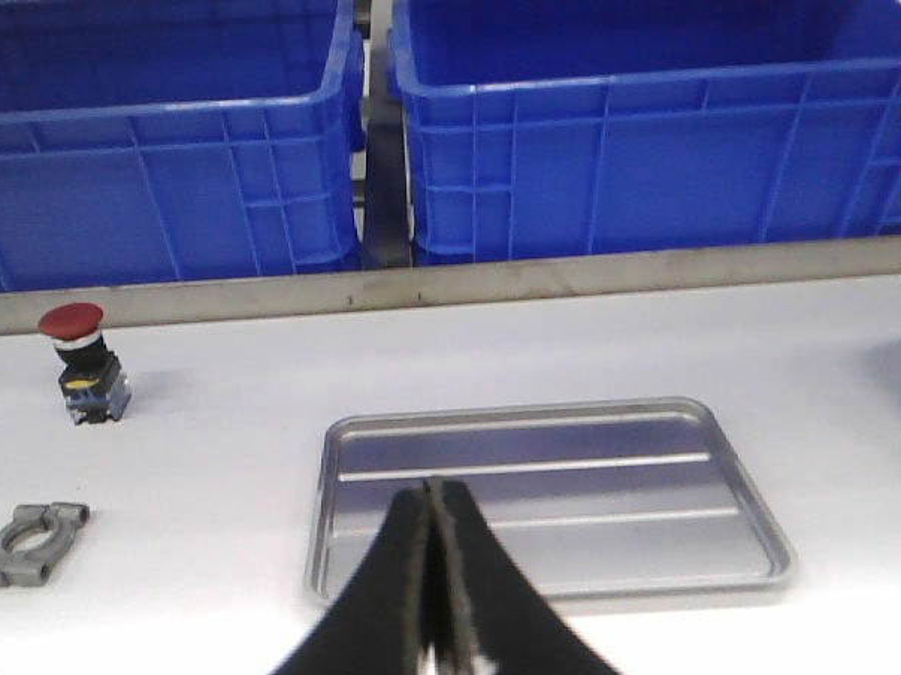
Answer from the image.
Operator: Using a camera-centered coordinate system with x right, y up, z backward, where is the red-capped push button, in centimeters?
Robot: (-21.8, -1.1, -47.2)
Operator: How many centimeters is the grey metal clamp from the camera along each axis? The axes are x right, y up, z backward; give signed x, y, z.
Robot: (-21.3, -10.9, -40.5)
